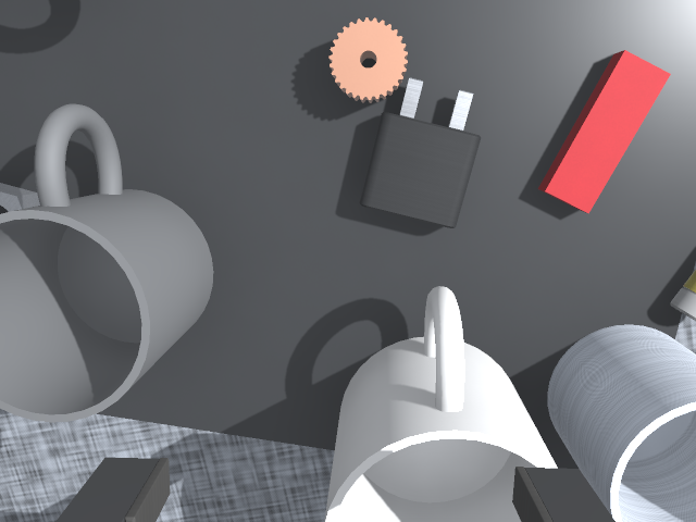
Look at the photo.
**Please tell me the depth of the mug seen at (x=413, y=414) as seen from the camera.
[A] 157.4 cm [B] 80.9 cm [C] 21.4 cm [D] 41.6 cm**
C

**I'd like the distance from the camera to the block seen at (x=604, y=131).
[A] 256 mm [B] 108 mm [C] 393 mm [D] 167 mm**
A

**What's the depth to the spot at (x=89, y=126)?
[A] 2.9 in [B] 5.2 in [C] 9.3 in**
C

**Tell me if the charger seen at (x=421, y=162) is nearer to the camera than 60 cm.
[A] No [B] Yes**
B

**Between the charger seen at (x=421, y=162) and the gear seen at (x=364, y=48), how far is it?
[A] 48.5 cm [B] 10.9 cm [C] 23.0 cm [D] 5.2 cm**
D

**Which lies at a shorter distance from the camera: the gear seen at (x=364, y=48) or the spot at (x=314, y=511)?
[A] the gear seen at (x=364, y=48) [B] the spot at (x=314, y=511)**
A

